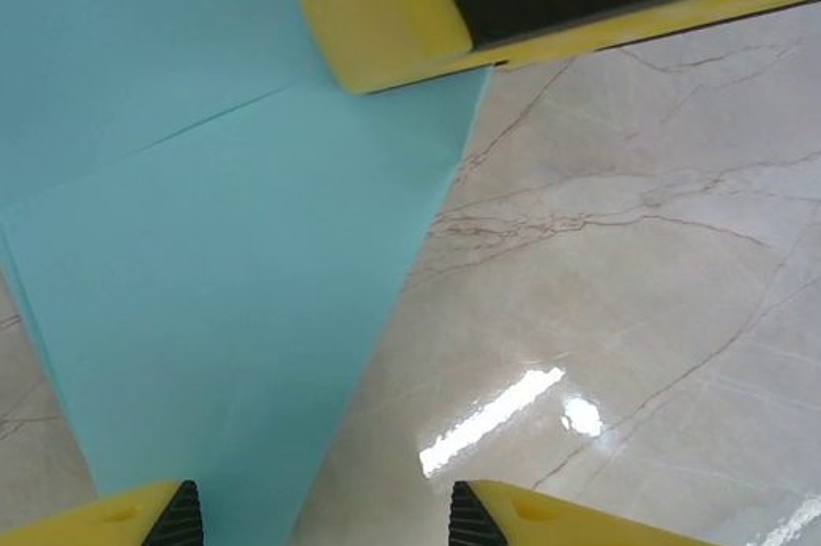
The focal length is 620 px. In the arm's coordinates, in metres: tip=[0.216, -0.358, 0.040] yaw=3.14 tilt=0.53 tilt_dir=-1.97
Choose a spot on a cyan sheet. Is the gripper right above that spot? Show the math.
Cyan sheet: at (204, 220)
Spot straight below the gripper: (298, 472)
Error right in the image ≈ -0.016 m
Error up in the image ≈ 0.047 m
Image right, in the arm's axes = (cos(yaw), sin(yaw)) = (cos(3.14), sin(3.14)) = (-1.000, 0.002)
Image up, in the arm's axes = (-sin(yaw), cos(yaw)) = (-0.002, -1.000)
Move = error right * image right + error up * image up = -0.016 * (-1.000, 0.002) + 0.047 * (-0.002, -1.000) = (0.016, -0.047) m
New position = tip + move = (0.216, -0.358) + (0.016, -0.047) = (0.232, -0.405) m
Length of the move = sqrt(0.016^2 + (-0.047)^2) = 0.050 m
Lined up (within 0.02 m)? 0.050 >= 0.02, so no
